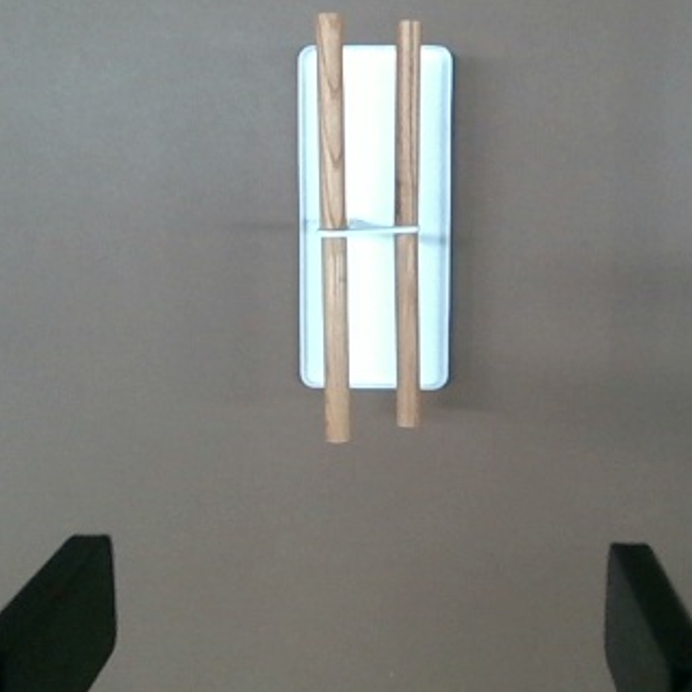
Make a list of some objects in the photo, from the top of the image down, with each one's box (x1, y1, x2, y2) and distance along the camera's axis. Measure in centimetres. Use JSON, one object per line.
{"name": "wooden stick", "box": [317, 13, 349, 444], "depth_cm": 46.4}
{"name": "wooden stick", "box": [395, 19, 420, 427], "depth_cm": 47.9}
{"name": "white rectangular tray", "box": [297, 45, 453, 390], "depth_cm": 55.8}

